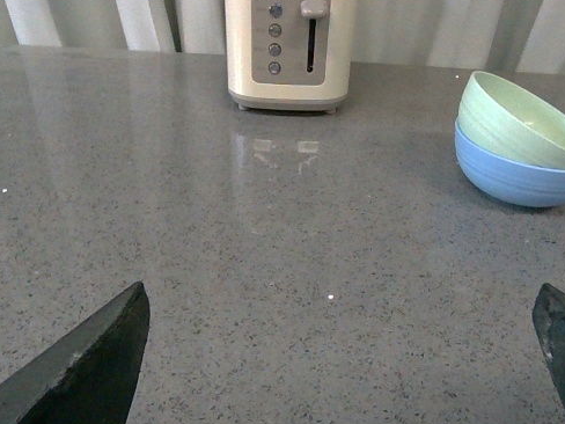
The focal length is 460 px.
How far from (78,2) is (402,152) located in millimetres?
633

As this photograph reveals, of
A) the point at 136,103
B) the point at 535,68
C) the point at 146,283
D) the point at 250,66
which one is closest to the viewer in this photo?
the point at 146,283

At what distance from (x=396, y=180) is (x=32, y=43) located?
0.694m

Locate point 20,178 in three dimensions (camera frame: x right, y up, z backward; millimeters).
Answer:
(-242, 31, -428)

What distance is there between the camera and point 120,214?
38.3 centimetres

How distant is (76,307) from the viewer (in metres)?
0.297

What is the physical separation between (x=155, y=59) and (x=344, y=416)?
0.677 m

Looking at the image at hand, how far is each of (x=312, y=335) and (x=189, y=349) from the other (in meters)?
0.073

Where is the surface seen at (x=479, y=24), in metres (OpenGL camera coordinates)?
(0.317, 0.300, -0.724)

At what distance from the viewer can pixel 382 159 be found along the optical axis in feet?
1.570

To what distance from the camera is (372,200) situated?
411mm

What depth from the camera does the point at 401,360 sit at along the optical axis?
0.267 meters

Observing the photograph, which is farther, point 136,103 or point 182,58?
point 182,58

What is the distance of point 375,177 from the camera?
1.460 ft

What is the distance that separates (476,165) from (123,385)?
36.0cm

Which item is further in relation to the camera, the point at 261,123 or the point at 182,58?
the point at 182,58

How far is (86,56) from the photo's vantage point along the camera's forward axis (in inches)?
30.33

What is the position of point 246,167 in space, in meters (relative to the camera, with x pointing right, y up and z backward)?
(-0.036, 0.044, -0.458)

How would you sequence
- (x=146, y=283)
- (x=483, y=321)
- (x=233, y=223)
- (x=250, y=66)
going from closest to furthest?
(x=483, y=321) < (x=146, y=283) < (x=233, y=223) < (x=250, y=66)

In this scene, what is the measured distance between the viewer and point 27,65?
2.365 feet

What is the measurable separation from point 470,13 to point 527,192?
462 mm

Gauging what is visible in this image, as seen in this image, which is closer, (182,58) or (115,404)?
(115,404)

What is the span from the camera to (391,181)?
1.448 feet
